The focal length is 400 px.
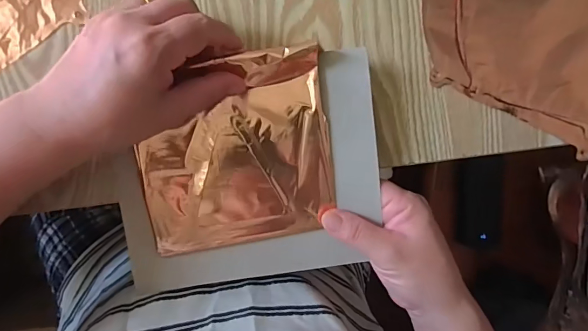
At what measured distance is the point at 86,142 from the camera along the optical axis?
0.229 m

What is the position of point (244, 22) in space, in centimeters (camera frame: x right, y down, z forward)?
(-3.7, -10.7, 30.2)

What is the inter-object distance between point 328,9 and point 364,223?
16.6 cm

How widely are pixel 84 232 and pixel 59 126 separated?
0.962 ft

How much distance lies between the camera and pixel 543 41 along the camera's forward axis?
34.5cm

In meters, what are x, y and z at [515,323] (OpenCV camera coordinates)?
(0.390, 0.277, 0.709)

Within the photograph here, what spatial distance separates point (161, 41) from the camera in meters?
0.223

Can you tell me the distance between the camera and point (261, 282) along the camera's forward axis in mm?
326

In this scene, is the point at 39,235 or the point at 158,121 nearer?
the point at 158,121

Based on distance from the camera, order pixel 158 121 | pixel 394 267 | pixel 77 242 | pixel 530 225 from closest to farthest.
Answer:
pixel 158 121, pixel 394 267, pixel 77 242, pixel 530 225

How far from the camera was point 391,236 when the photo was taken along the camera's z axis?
0.954 feet

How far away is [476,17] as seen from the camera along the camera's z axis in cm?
33.1

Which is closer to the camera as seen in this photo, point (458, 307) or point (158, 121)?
point (158, 121)

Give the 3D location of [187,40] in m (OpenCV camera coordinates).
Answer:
(-0.062, -0.073, 0.237)

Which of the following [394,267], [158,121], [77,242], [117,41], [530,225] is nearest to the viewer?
[117,41]

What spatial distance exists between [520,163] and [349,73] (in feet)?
1.771

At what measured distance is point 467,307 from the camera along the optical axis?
0.292 metres

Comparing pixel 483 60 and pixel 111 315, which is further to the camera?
pixel 483 60

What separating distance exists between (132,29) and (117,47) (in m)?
0.013

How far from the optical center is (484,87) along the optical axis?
333 millimetres

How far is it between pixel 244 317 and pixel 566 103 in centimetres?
33.0

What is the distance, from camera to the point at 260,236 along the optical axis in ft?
1.004

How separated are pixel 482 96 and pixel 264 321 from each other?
24.9 cm
